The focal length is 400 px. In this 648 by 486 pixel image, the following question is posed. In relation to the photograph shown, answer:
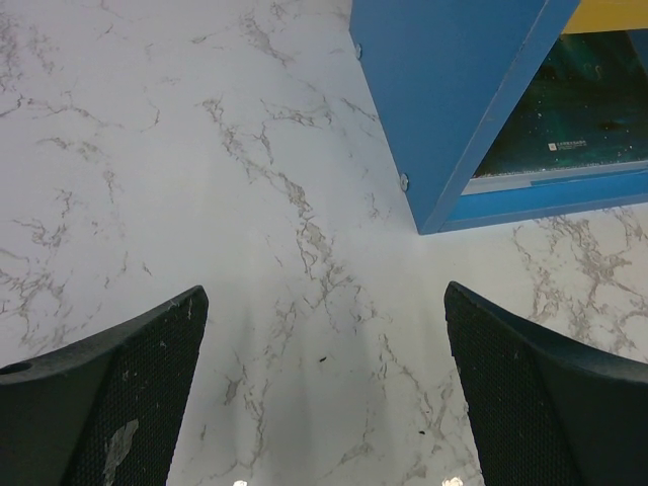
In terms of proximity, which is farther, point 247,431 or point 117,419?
point 247,431

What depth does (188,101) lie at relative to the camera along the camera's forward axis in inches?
11.11

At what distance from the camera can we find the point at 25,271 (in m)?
0.217

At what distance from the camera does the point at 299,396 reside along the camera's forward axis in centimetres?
19.5

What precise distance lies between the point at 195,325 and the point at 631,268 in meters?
0.254

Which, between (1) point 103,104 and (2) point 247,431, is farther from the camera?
(1) point 103,104

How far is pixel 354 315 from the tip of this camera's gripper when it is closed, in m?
0.072

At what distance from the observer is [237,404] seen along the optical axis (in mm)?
191

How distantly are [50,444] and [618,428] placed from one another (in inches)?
3.70

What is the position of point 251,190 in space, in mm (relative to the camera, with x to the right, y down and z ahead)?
(-50, -34, 251)

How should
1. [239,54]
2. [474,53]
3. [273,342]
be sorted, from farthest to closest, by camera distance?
1. [239,54]
2. [273,342]
3. [474,53]

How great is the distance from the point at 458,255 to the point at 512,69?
0.400 ft

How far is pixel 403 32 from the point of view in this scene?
221 millimetres

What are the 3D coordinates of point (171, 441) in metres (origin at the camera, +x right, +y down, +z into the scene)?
(-0.048, 0.059, 0.118)

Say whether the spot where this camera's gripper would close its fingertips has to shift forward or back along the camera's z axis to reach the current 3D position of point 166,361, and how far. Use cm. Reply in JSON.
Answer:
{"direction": "back", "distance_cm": 3.5}

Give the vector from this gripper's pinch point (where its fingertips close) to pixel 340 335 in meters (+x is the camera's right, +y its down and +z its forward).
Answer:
(0.007, 0.030, 0.062)

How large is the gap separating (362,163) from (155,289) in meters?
0.150

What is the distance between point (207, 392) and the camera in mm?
193

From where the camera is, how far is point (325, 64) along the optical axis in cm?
30.9

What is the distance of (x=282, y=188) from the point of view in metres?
0.253

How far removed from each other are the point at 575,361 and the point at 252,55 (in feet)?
1.009

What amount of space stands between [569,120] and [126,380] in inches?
10.44

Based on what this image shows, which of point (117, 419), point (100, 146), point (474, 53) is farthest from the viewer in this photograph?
point (100, 146)

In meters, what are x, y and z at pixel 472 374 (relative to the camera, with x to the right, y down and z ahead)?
(0.045, 0.041, 0.124)

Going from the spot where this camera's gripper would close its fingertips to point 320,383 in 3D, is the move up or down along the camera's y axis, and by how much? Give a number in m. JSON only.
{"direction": "down", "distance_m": 0.051}

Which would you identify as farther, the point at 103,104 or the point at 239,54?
the point at 239,54

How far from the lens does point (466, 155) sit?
17.8cm
